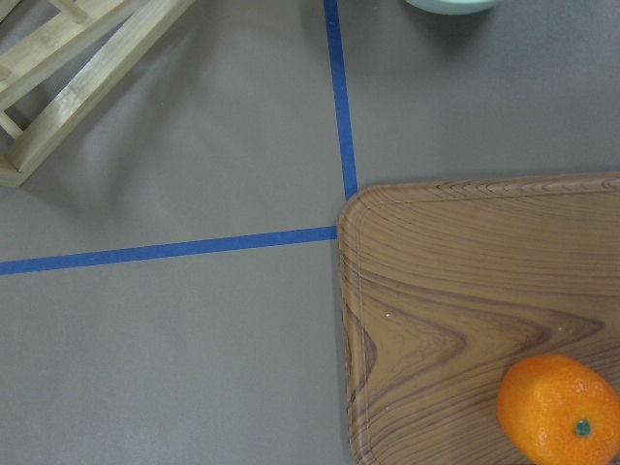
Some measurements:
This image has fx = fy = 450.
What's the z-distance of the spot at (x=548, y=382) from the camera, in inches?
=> 11.3
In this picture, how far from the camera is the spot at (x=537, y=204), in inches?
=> 12.7
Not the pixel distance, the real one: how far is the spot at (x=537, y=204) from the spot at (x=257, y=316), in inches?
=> 8.7
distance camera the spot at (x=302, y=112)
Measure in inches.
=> 13.4
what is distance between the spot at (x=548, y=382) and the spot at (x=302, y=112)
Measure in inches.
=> 9.8
